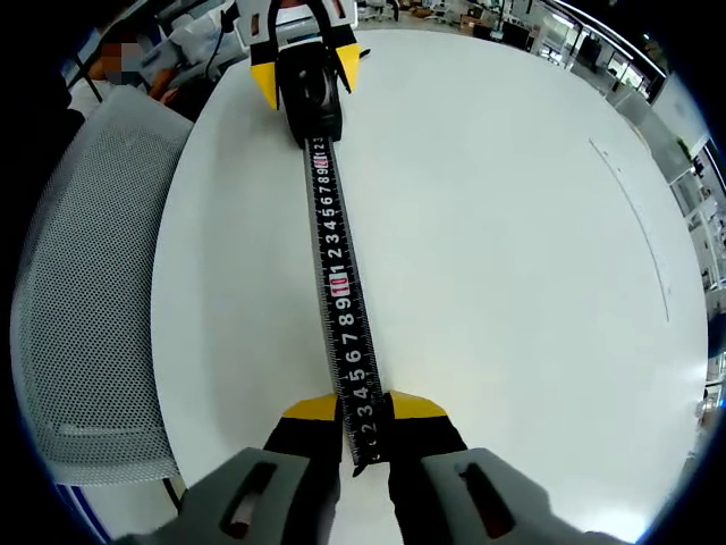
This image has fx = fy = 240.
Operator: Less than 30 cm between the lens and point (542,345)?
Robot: yes
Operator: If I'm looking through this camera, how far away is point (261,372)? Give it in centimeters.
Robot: 13 cm
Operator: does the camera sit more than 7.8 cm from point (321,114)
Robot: yes
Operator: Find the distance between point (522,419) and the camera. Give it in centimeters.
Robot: 12 cm
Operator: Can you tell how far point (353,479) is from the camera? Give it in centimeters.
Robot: 11 cm
